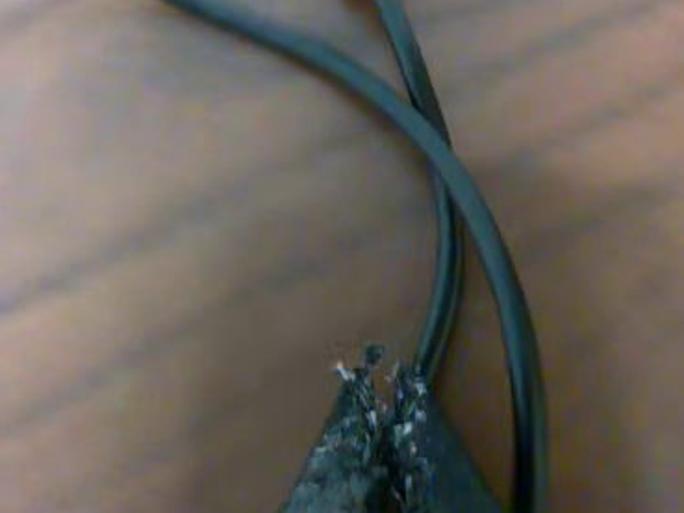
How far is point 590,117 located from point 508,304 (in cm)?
4.2

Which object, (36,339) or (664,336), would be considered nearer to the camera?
(664,336)

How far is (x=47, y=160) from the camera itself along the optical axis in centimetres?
13.4

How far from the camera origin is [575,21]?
114mm

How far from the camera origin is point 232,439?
0.362 ft

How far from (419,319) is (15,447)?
0.265 ft

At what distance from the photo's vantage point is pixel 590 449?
0.317 ft

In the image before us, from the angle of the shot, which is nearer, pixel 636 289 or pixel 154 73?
pixel 636 289

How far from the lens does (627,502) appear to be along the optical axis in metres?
0.094

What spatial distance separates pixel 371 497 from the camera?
0.069 meters

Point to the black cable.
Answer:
(397, 15)

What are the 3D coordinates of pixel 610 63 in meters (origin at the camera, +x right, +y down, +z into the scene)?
(0.052, -0.037, 0.110)

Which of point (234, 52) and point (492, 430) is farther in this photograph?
point (234, 52)

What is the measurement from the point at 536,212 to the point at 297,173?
0.153 feet

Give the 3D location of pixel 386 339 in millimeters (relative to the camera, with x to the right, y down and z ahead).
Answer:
(8, 15, 109)

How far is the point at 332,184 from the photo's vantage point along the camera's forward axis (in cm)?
11.8

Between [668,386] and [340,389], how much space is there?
0.055m

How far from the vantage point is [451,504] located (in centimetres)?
6.5
